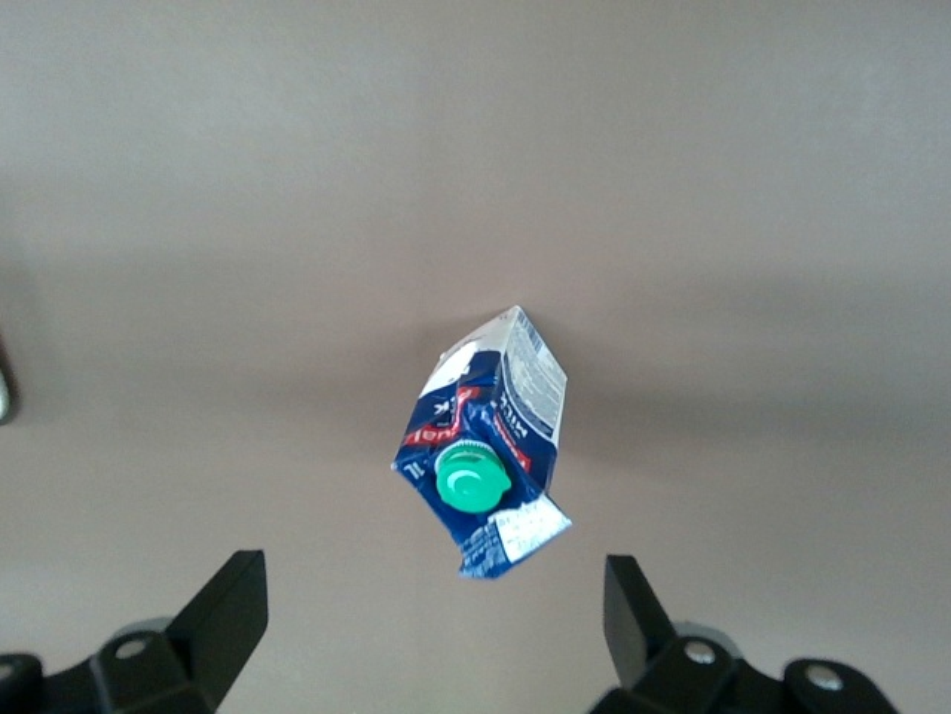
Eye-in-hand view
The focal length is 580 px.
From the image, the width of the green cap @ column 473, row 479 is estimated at 3.4 centimetres.
